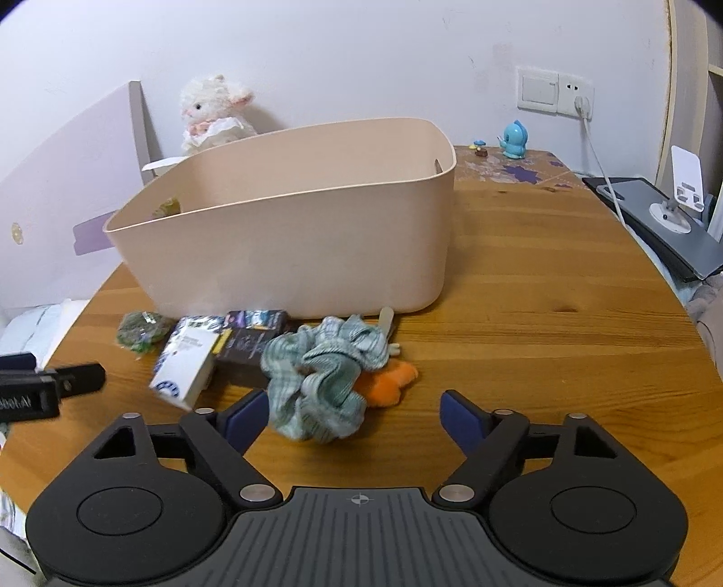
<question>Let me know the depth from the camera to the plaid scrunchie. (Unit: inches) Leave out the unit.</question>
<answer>6.6</answer>
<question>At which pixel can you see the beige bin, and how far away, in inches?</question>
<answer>289,253, 8.5 in</answer>
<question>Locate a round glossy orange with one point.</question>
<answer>can't see any round glossy orange</answer>
